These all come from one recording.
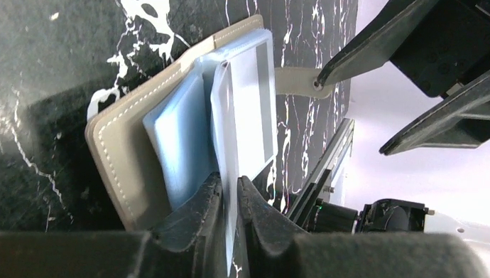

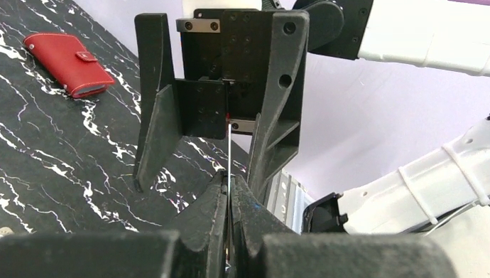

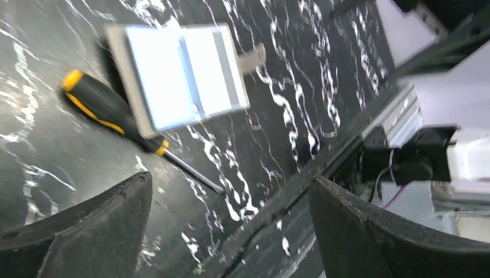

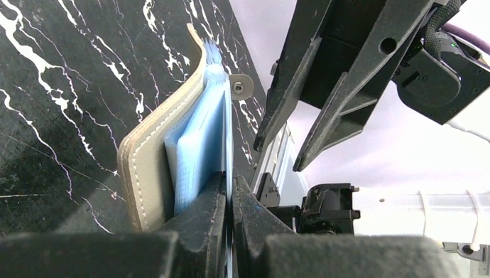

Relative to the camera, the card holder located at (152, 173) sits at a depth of 9 cm.
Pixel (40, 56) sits 21 cm from the camera.
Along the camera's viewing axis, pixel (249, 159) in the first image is 20 cm out.
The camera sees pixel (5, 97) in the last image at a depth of 18 cm.
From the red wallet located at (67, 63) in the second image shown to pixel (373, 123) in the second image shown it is 54 cm.
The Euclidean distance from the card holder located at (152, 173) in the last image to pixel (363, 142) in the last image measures 66 cm.
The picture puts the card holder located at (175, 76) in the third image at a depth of 30 cm.
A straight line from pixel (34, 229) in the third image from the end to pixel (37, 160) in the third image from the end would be 8 cm long.
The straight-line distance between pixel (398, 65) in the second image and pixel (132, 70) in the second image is 49 cm.
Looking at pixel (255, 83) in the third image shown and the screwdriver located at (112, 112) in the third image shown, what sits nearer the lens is the screwdriver located at (112, 112) in the third image shown.
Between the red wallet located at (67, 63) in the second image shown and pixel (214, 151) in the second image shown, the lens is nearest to the red wallet located at (67, 63) in the second image shown.
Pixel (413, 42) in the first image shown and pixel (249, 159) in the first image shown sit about 13 cm from each other.
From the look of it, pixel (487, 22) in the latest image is 49 cm from the camera.
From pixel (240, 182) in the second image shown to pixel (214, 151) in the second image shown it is 44 cm.
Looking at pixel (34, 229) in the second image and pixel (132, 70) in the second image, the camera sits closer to pixel (34, 229) in the second image.
